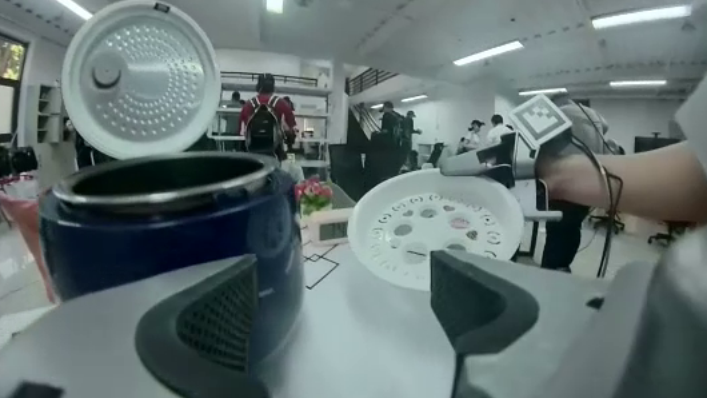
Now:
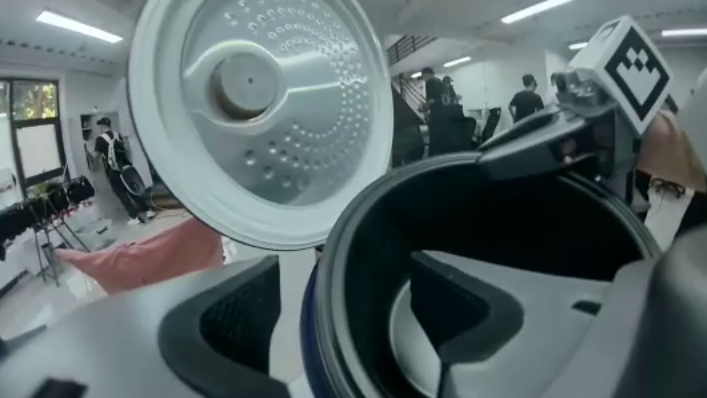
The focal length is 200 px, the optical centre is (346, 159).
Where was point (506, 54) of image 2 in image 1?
[458, 95]
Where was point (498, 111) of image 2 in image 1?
[440, 147]
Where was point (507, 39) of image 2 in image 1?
[460, 81]
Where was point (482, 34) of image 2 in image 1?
[436, 74]
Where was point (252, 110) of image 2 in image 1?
[105, 84]
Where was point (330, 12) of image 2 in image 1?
[176, 34]
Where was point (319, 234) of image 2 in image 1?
[121, 156]
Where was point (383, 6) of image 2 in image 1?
[346, 36]
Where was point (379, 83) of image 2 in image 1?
[211, 82]
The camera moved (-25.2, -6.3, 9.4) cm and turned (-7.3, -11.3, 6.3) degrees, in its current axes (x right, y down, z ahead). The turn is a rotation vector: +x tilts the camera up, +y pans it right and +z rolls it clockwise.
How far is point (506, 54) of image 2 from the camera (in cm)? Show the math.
Same point in image 1: (458, 95)
Lens distortion: too large to triangulate
Estimated depth ~ 362.4 cm
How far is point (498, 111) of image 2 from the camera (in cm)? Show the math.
Same point in image 1: (440, 147)
Lens distortion: too large to triangulate
Estimated depth ~ 297.5 cm
